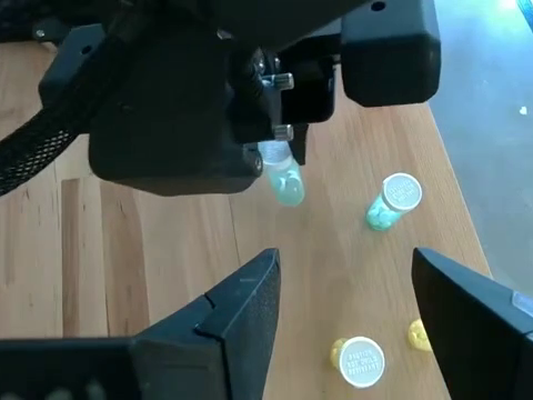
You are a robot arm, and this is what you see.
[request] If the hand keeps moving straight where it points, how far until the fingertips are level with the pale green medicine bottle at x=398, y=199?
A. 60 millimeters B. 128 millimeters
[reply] B
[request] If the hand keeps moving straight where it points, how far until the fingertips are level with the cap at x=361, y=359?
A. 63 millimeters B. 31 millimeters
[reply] A
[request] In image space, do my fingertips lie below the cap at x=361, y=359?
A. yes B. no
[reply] B
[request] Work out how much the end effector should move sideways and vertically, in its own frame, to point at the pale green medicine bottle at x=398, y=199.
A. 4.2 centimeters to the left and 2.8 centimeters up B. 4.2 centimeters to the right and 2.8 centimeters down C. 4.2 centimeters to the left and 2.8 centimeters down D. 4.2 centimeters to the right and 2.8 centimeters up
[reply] B
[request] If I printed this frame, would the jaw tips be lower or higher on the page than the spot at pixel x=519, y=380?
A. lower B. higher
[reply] B
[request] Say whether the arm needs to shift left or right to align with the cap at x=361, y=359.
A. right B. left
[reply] A
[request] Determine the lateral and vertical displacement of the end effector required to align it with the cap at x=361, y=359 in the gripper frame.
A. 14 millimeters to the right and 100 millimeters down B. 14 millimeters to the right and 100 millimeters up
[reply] A
